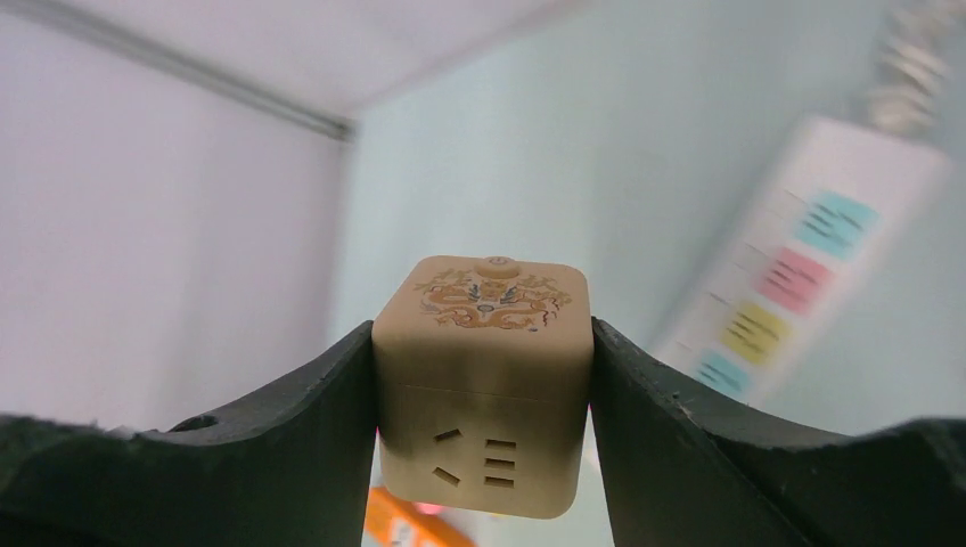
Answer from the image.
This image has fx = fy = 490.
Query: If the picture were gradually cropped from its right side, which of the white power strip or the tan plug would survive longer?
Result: the tan plug
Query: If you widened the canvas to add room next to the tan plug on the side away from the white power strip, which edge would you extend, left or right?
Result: left
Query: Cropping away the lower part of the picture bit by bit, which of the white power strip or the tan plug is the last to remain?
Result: the white power strip
